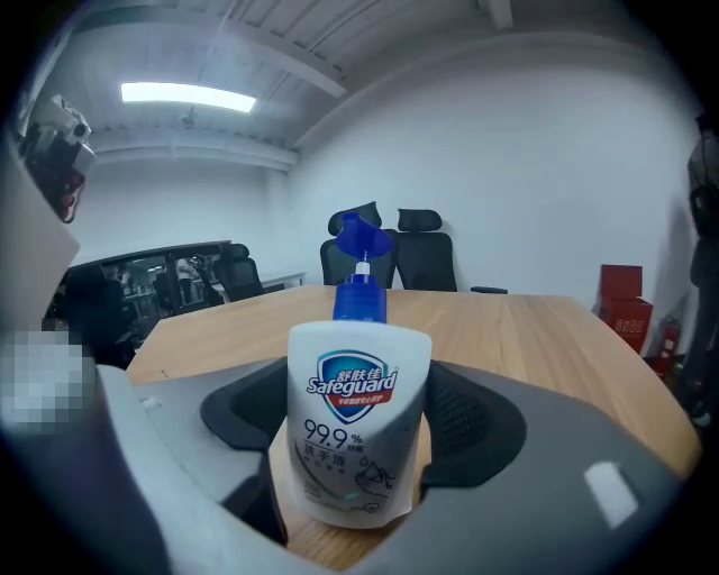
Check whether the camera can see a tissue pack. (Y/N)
N.
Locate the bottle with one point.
<361, 444>
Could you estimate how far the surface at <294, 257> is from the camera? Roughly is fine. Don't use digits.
Seventy-nine inches.
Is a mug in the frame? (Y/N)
N.
